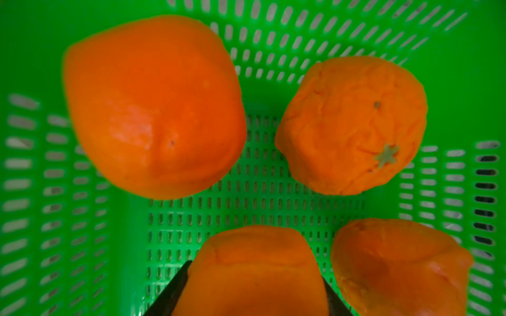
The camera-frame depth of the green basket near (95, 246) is 10.1 cm.
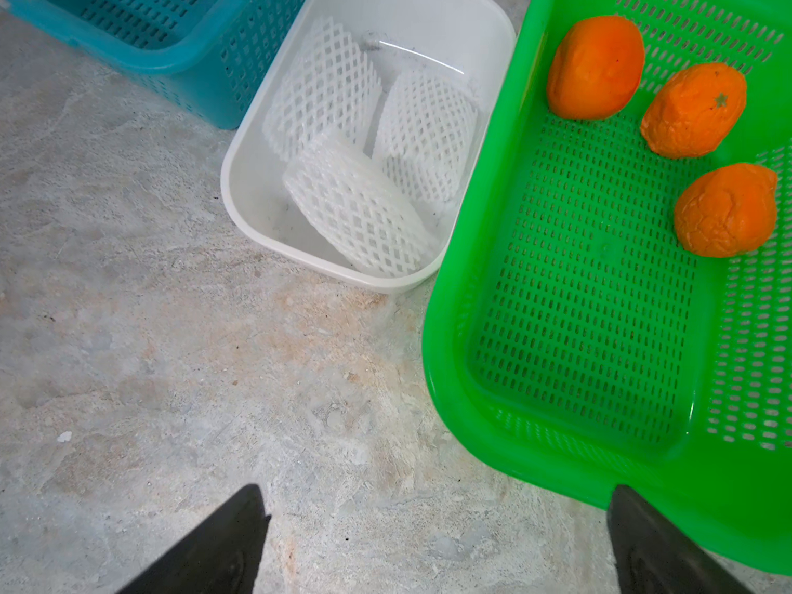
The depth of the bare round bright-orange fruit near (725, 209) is 26.8 cm.
